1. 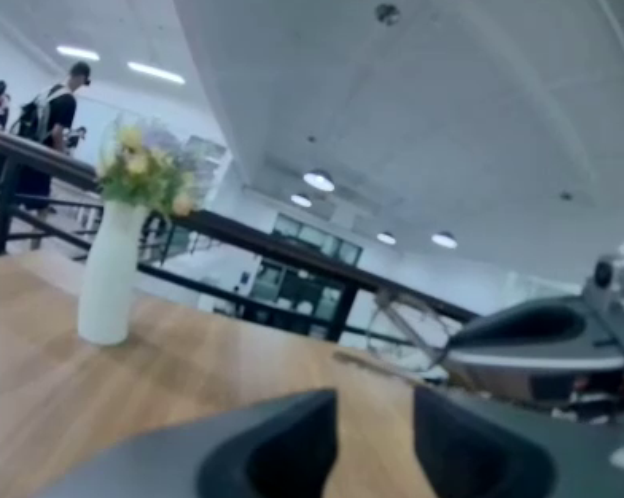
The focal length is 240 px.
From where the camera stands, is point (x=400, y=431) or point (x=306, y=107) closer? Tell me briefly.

Checking point (x=400, y=431) against point (x=306, y=107), the one with less depth is point (x=400, y=431).

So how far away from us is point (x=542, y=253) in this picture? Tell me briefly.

Point (x=542, y=253) lies at roughly 396 centimeters from the camera.

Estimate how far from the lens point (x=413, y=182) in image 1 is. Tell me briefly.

Looking through the camera, point (x=413, y=182) in image 1 is about 454 centimeters away.

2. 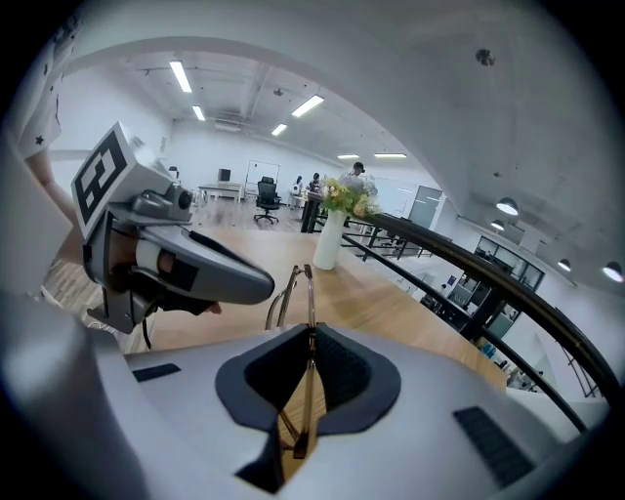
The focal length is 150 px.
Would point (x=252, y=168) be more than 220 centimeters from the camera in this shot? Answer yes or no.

Yes

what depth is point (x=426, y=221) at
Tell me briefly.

Point (x=426, y=221) sits 393 centimeters from the camera.

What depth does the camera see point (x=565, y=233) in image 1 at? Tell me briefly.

From where the picture was taken, point (x=565, y=233) in image 1 is about 315 centimeters away.

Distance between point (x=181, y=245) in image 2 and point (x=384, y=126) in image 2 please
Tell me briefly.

Straight-line distance, point (x=181, y=245) in image 2 to point (x=384, y=126) in image 2: 242 centimeters.

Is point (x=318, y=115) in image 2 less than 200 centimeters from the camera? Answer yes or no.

No

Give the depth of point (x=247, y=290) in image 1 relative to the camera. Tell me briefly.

The distance from the camera to point (x=247, y=290) in image 1 is 632 centimeters.

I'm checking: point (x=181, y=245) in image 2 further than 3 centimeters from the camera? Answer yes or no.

Yes

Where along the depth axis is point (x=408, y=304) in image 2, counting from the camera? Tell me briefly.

The distance between the lens and point (x=408, y=304) in image 2 is 48 centimeters.

